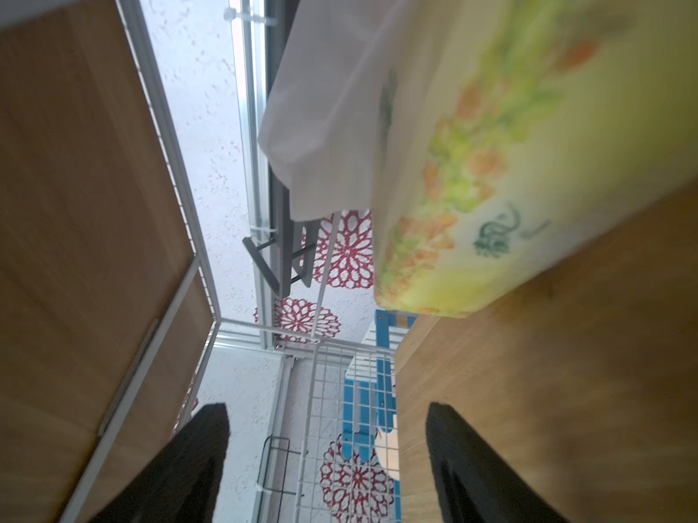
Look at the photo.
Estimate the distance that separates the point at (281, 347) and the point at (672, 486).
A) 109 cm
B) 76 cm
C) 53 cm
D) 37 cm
B

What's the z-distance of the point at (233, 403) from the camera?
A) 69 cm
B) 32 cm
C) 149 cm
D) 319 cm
A

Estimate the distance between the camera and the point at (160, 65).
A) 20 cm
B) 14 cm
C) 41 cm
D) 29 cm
D

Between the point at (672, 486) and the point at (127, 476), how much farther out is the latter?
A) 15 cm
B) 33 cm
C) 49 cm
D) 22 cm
A

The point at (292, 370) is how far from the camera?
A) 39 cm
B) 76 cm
B

